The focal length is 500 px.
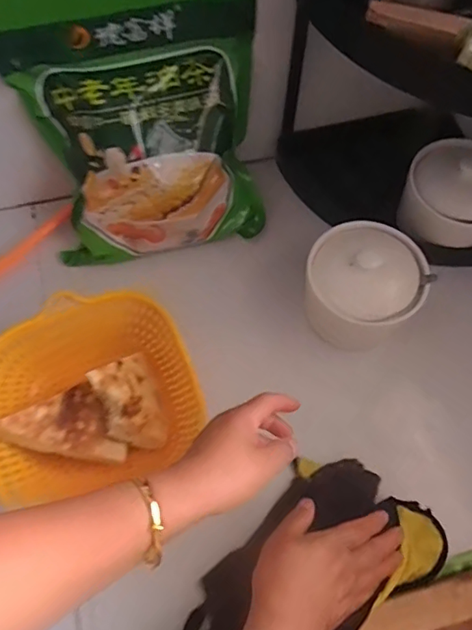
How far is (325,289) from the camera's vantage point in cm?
52.5

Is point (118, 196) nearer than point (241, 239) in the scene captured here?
Yes

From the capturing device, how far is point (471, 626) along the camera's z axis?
1.451ft

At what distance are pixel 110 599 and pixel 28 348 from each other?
0.259 meters

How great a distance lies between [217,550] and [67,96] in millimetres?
481

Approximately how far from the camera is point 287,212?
2.106 feet

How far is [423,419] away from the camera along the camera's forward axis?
0.813 metres

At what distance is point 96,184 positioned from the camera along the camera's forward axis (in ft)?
1.844

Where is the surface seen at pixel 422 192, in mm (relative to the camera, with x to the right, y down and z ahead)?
(218, -143, 588)

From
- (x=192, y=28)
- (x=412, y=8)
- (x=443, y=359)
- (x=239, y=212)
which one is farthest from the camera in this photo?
(x=443, y=359)

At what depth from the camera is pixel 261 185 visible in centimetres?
63.5

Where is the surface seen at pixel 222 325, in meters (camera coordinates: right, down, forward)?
(-0.019, 0.014, 0.695)

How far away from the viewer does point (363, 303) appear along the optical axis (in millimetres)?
523

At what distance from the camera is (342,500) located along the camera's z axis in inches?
19.84

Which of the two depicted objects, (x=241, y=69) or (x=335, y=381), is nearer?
(x=241, y=69)

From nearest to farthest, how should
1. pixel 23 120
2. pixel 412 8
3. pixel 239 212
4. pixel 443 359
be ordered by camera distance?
1. pixel 412 8
2. pixel 239 212
3. pixel 23 120
4. pixel 443 359

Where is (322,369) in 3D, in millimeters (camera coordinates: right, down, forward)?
(124, 79, 725)

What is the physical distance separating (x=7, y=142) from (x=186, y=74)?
1.166ft

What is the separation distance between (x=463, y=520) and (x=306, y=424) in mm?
279

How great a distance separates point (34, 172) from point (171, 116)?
356mm

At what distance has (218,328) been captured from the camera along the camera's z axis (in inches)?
27.41

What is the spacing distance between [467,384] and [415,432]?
11.4 centimetres

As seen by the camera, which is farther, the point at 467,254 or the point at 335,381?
the point at 335,381
